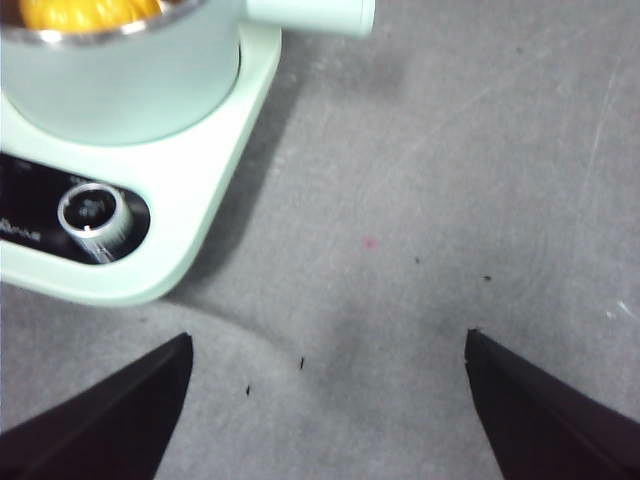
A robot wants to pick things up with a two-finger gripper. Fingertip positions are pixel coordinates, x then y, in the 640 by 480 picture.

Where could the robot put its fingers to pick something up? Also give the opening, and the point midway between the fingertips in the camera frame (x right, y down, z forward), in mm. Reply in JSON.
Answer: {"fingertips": [[41, 226], [160, 217]], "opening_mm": 61, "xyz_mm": [-125, -9, 251]}

